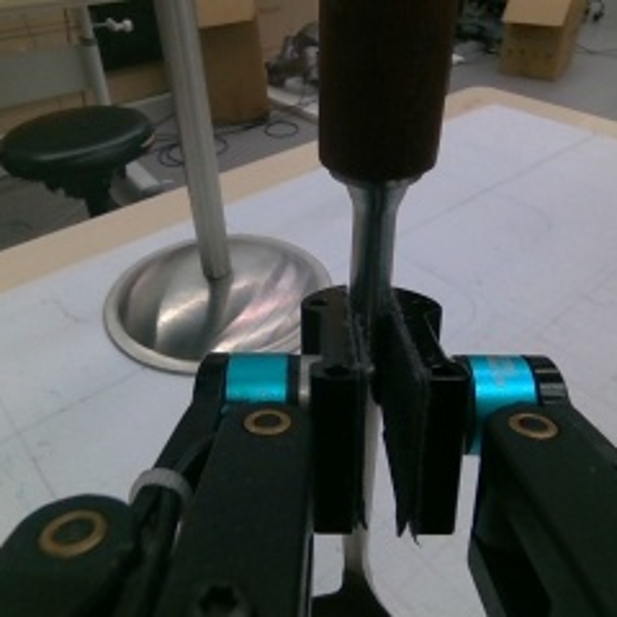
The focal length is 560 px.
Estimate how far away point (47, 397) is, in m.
0.304
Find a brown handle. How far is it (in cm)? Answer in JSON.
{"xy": [384, 37], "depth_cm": 8.1}
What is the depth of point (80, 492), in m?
0.265
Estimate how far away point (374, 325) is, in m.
0.098
